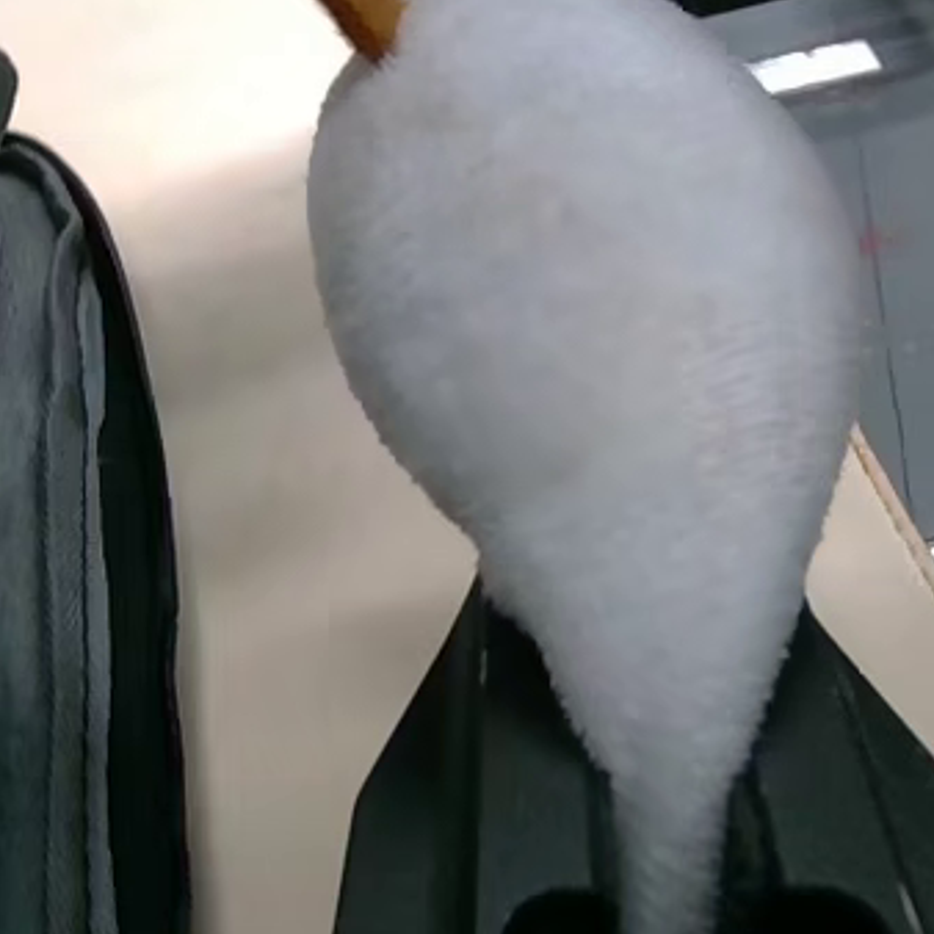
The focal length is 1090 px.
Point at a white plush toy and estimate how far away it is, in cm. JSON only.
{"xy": [581, 239], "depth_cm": 6.7}
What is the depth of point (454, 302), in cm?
6.8
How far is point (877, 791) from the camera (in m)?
0.061
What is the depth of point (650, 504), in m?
0.064
